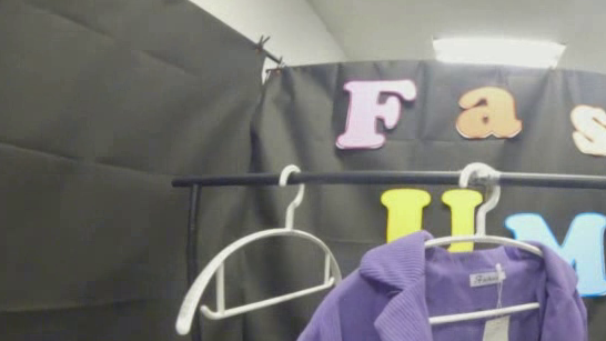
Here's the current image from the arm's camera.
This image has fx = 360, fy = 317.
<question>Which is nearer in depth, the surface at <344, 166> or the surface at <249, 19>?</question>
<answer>the surface at <344, 166></answer>
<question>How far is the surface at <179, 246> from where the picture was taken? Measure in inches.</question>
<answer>roughly 40.2 in</answer>
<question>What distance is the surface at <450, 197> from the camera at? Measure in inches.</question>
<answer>roughly 42.4 in</answer>
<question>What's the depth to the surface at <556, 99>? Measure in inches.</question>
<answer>roughly 42.0 in</answer>
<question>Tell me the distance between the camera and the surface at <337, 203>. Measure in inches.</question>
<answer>roughly 46.9 in</answer>
